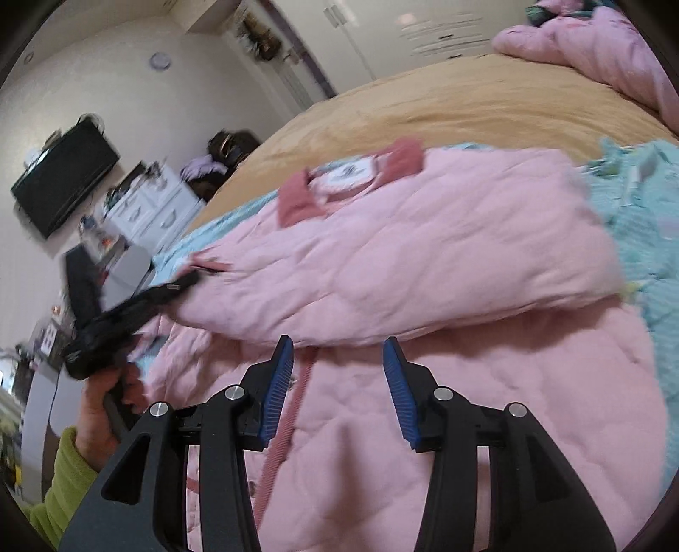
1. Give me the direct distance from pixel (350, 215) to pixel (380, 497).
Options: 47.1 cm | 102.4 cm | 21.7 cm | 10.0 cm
21.7 cm
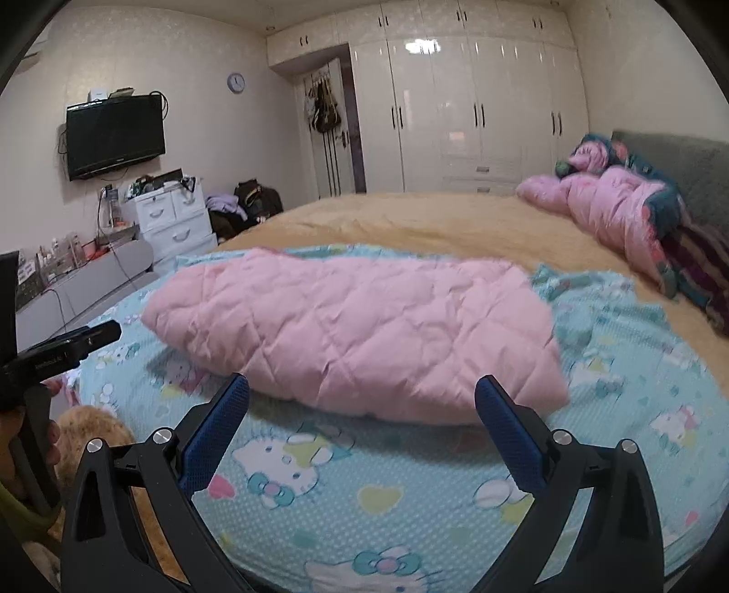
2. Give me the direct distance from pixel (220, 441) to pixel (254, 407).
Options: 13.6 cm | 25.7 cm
25.7 cm
